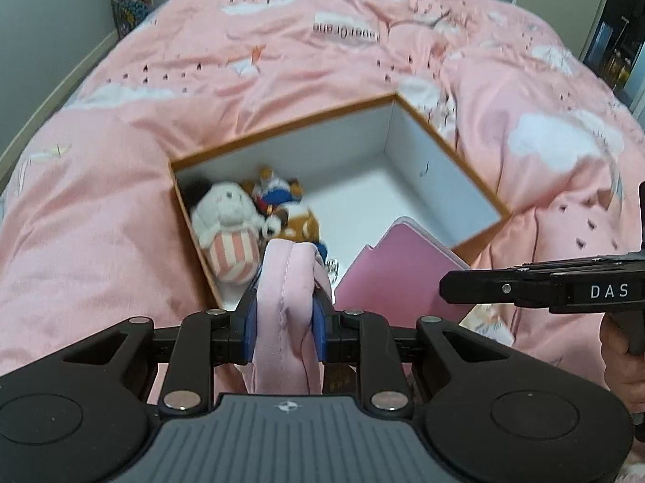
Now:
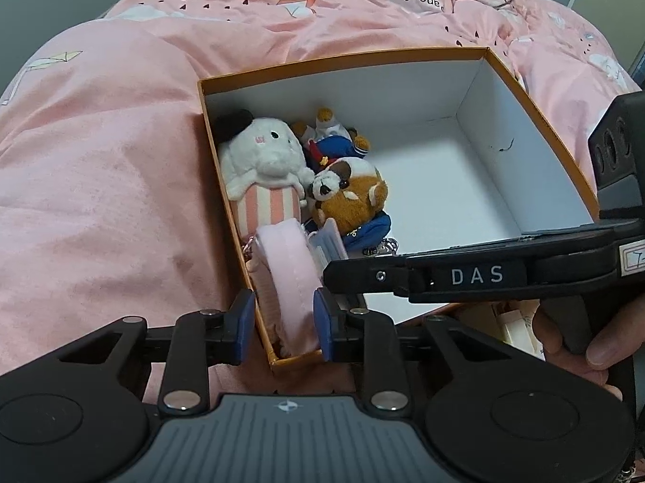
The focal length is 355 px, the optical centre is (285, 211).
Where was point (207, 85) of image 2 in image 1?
[175, 165]
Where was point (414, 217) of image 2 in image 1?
[351, 242]
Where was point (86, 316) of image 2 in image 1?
hidden
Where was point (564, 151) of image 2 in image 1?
[470, 170]
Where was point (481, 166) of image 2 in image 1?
[411, 188]
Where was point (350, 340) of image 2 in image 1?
on the gripper
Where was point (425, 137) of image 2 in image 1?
[359, 172]
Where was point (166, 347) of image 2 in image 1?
on the gripper
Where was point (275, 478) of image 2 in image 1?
on the gripper
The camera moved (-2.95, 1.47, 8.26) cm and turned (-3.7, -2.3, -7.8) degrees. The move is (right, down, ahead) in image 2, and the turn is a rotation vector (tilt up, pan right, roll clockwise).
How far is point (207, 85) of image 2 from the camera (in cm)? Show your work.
Match in image 1: (175, 165)
Lens distortion: too large to triangulate
Estimated depth ≈ 24.7 cm
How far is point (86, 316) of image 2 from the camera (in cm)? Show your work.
Match in image 1: hidden, so can't triangulate
Estimated depth ≈ 12.5 cm
